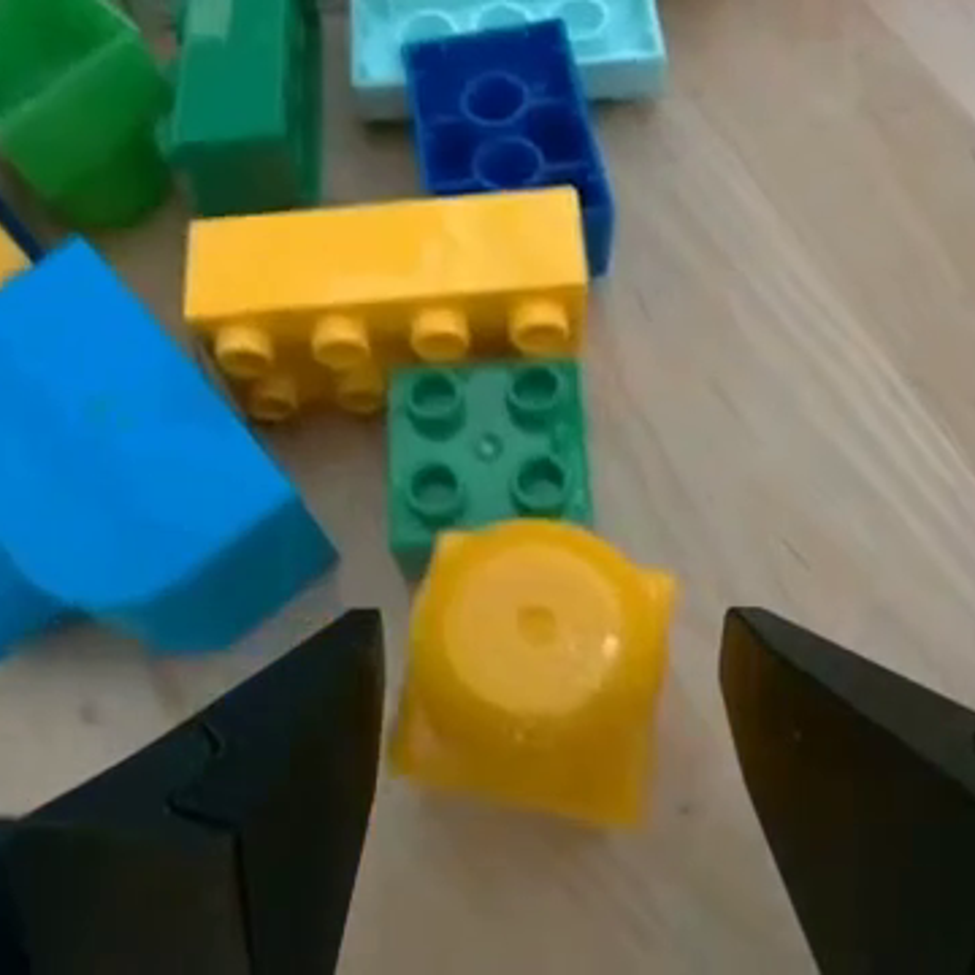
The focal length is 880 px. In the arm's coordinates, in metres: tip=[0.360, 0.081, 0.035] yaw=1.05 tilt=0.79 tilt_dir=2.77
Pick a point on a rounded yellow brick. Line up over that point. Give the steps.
Rounded yellow brick: at (529, 664)
Where the gripper would land: (552, 640)
Gap right in the picture ≈ -0.001 m
Gap up in the picture ≈ -0.006 m
Picture right, in the arm's axes = (cos(yaw), sin(yaw)) = (cos(1.05), sin(1.05)) = (0.498, 0.867)
Picture up, in the arm's axes = (-sin(yaw), cos(yaw)) = (-0.867, 0.498)
Move = gap right · picture right + gap up · picture up = -0.001 · (0.498, 0.867) + (-0.006) · (-0.867, 0.498) = (0.005, -0.004) m
New position = tip + move = (0.360, 0.081) + (0.005, -0.004) = (0.365, 0.077) m
Length of the move = √(0.005² + (-0.004)²) = 0.006 m
Lined up to begin with (within 0.02 m)? 0.006 < 0.02, so yes
